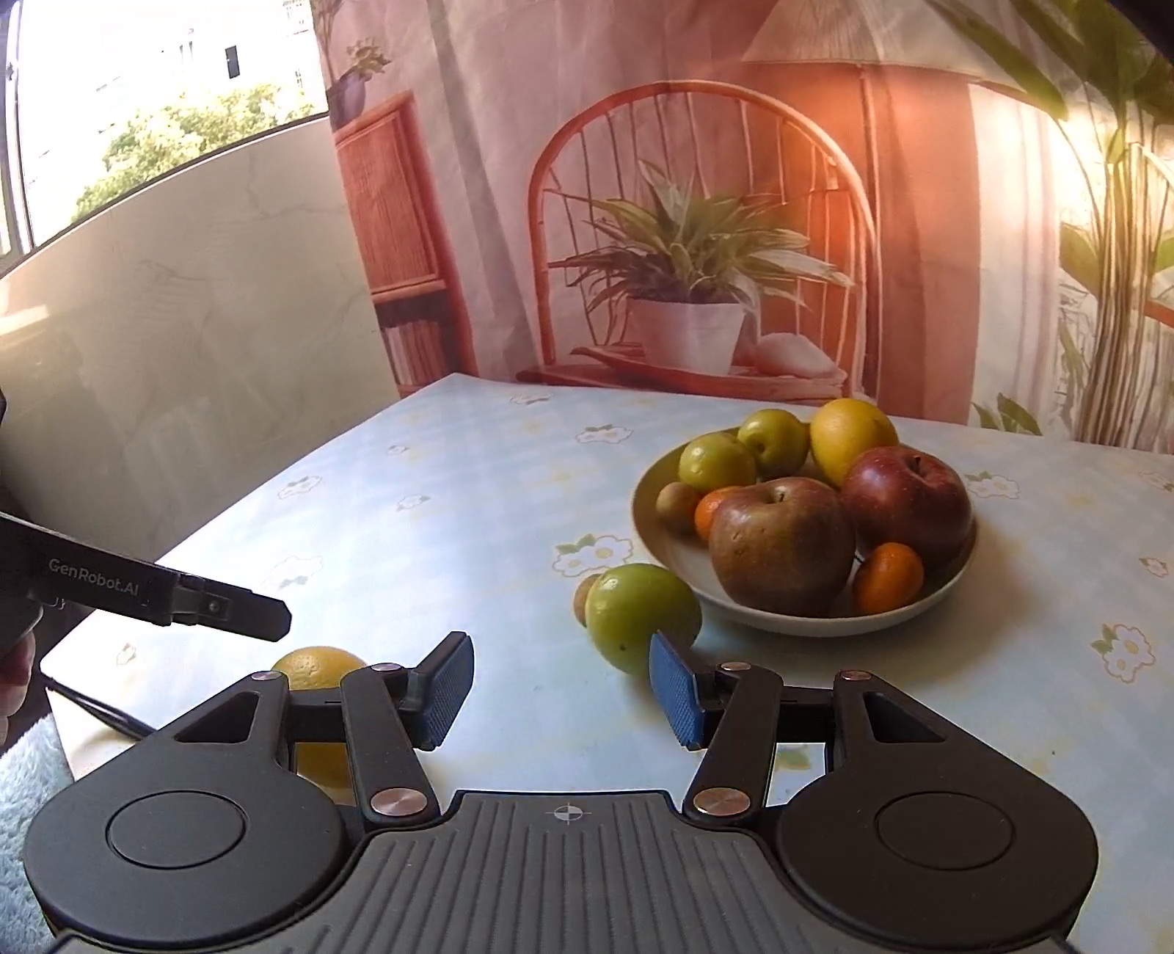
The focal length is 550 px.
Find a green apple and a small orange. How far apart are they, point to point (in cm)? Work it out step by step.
Green apple: at (637, 601), depth ≈ 20.7 cm
Small orange: at (890, 577), depth ≈ 19.7 cm
Difference in the image plane ≈ 10.7 cm
Depth difference = 20.7 - 19.7 = 1.0 cm
Distance = sqrt(difference in the image plane^2 + depth difference^2) = sqrt(10.7^2 + 1.0^2) = 10.7 cm
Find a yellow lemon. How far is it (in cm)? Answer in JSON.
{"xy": [845, 428], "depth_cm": 28.4}
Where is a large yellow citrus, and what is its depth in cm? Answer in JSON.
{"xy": [315, 667], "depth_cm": 18.8}
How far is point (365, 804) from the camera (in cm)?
5.6
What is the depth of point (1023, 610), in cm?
19.8
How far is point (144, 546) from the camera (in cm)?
94.7
